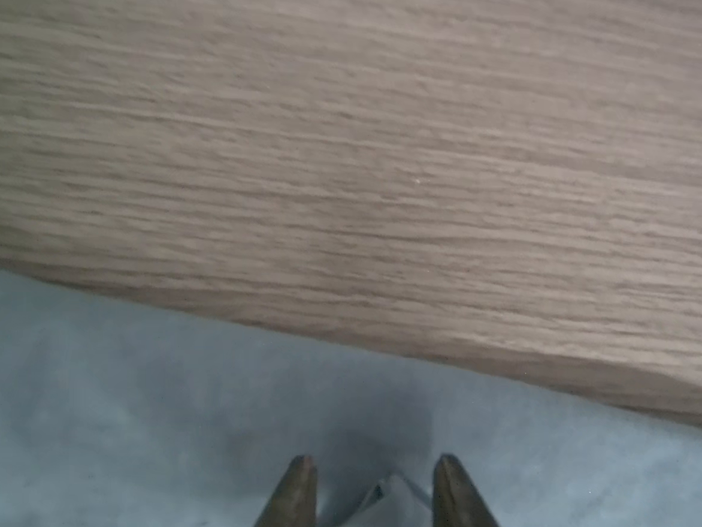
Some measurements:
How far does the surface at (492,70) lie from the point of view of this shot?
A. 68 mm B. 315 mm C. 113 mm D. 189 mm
C
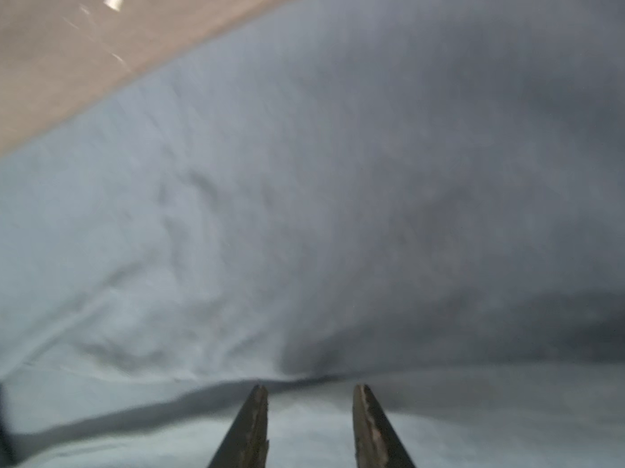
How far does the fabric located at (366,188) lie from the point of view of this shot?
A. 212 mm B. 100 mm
B
